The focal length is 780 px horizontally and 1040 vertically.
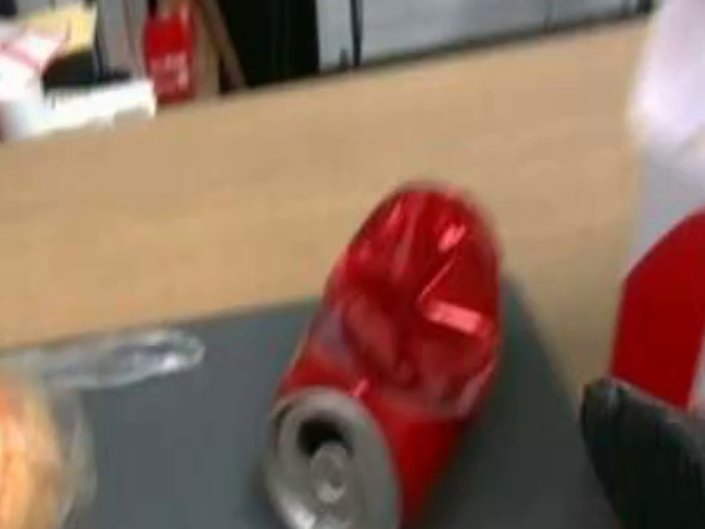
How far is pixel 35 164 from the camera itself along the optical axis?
1.845 ft

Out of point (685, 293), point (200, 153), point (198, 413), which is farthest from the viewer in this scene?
point (200, 153)

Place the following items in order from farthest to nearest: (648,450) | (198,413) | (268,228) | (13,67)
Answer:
(13,67), (268,228), (198,413), (648,450)

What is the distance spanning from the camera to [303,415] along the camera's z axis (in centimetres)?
26.9

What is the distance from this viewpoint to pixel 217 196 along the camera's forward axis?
19.71 inches

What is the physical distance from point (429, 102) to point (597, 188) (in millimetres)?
146

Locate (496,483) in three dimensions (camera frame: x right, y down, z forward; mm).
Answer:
(53, 64, 308)

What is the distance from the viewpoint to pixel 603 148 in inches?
20.12

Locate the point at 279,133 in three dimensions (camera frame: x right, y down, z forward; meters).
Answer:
(-0.054, -0.069, 0.564)

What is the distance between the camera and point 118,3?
6.698 ft

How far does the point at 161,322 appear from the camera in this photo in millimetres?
399

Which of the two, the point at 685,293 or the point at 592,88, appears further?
the point at 592,88

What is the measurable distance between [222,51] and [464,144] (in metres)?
2.258

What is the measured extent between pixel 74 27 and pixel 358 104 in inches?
26.60

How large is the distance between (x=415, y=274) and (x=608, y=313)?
10.7 cm

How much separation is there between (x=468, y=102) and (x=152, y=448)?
331 millimetres

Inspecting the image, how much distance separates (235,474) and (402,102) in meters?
0.322

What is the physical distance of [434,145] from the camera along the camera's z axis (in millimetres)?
531

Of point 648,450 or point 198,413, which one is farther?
point 198,413

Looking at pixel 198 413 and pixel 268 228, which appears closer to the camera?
pixel 198 413

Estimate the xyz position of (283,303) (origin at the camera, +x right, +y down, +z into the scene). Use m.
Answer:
(-0.037, 0.016, 0.405)

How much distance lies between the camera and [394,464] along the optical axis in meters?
0.262

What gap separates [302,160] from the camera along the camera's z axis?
53.1 centimetres
